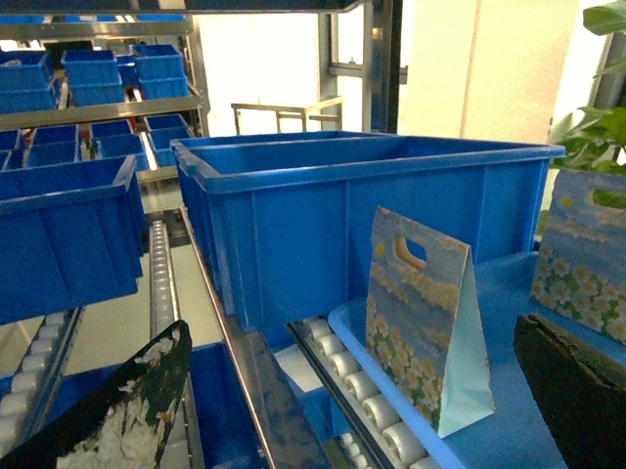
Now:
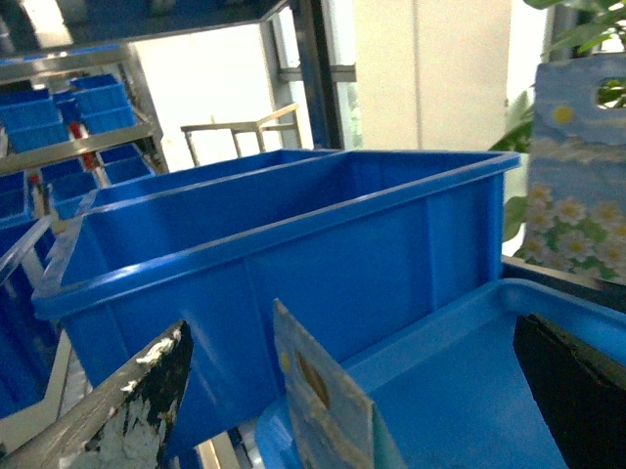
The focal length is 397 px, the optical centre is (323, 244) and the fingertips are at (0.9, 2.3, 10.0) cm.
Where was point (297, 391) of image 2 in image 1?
[390, 267]
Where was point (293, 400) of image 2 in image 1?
[384, 278]
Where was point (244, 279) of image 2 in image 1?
[342, 199]
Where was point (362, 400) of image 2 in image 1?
[461, 246]
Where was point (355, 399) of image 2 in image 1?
[454, 248]
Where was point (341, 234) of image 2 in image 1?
[417, 180]
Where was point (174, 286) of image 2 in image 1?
[295, 191]
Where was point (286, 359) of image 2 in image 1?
[381, 248]
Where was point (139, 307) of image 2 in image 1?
[270, 201]
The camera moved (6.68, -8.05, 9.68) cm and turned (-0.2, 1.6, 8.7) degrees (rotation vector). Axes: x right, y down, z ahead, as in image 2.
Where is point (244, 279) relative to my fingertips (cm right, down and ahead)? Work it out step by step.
Same point in image 1: (342, 199)
Lens distortion: small
Corrected for the turn = (342, 199) rotated by (0.2, -1.6, -8.7) degrees = (324, 196)
Shift in y = 196 - 279 = -83 px
Pixels from centre = 196 - 244 = -48 px
Depth = (focal length * move down - pixels from centre * move ahead) / shift = (397 * (-8.05) - (-48) * 9.68) / (-83) = (-3195.85 - (-464.64)) / (-83) = -2731.21 / (-83) = 32.9 cm
Right of the camera = (x - centre x) * depth / focal length = (244 - 323) * 32.9 / 397 = -6.5 cm
Down from the camera = (y - centre y) * depth / focal length = (279 - 244) * 32.9 / 397 = 2.9 cm
From the fingertips = (right, down, depth) - fingertips = (-6.5, 2.9, 32.9) - (0.9, 2.3, 10.0) = (-7.4, 0.6, 22.9) cm
Between the fingers? no
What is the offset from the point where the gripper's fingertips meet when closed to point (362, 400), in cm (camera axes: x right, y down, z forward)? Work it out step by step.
Same point in image 1: (461, 246)
Lens distortion: small
Corrected for the turn = (461, 246) rotated by (0.2, -1.6, -8.7) degrees = (447, 225)
Shift in y = 225 - 400 = -175 px
Pixels from centre = 225 - 244 = -19 px
Depth = (focal length * move down - pixels from centre * move ahead) / shift = (397 * (-8.05) - (-19) * 9.68) / (-175) = (-3195.85 - (-183.92)) / (-175) = -3011.93 / (-175) = 17.2 cm
Right of the camera = (x - centre x) * depth / focal length = (362 - 323) * 17.2 / 397 = 1.7 cm
Down from the camera = (y - centre y) * depth / focal length = (400 - 244) * 17.2 / 397 = 6.8 cm
From the fingertips = (right, down, depth) - fingertips = (1.7, 6.8, 17.2) - (0.9, 2.3, 10.0) = (0.8, 4.5, 7.2) cm
Between the fingers? no
